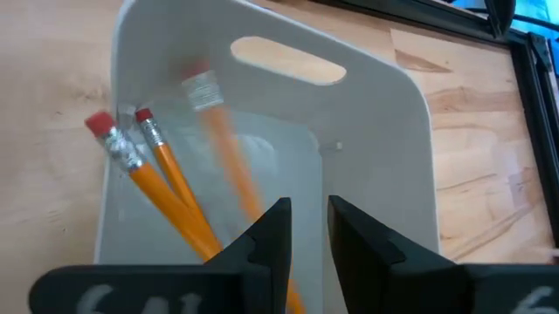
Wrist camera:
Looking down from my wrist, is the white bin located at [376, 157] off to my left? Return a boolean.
false
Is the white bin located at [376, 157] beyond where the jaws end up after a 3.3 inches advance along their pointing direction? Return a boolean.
false
